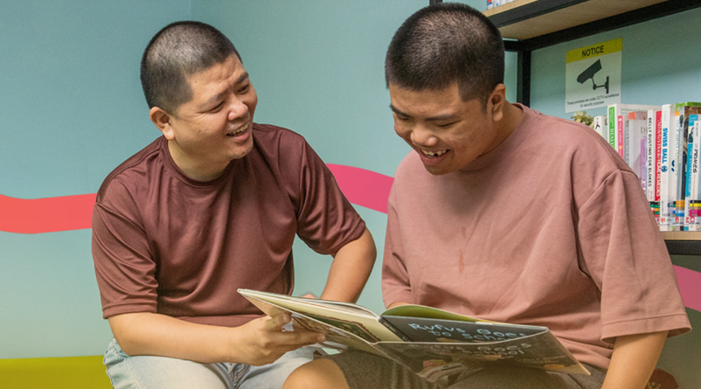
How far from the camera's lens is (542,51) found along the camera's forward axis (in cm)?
184

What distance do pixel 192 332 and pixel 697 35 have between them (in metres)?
1.37

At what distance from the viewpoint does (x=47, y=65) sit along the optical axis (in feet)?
8.05

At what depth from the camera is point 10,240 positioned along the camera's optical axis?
238cm

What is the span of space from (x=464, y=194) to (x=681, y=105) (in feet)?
1.99

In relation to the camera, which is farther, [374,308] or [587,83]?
[374,308]

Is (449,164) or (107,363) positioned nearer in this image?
(449,164)

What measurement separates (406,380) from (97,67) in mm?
2255

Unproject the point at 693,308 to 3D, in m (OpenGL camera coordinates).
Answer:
(0.90, -0.30, -1.47)

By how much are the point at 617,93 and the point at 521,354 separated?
3.77 ft

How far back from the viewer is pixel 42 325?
243 centimetres

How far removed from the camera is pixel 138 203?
1.17 meters

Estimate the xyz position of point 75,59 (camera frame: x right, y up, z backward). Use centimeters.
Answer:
(-123, 61, -253)

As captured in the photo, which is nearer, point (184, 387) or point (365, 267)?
point (184, 387)

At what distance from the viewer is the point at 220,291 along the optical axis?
1.21 metres

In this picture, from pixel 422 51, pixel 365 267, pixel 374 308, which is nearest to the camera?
pixel 422 51

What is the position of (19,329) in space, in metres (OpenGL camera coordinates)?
(-1.40, -0.57, -2.38)

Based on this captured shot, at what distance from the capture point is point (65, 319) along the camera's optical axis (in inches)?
97.8

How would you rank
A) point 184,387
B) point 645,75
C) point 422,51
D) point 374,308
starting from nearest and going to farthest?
point 422,51 < point 184,387 < point 645,75 < point 374,308

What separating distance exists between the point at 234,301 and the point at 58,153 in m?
1.69

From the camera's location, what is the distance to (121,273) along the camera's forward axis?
1134 millimetres

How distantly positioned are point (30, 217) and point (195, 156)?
63.6 inches

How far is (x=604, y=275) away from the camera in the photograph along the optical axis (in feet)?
2.70
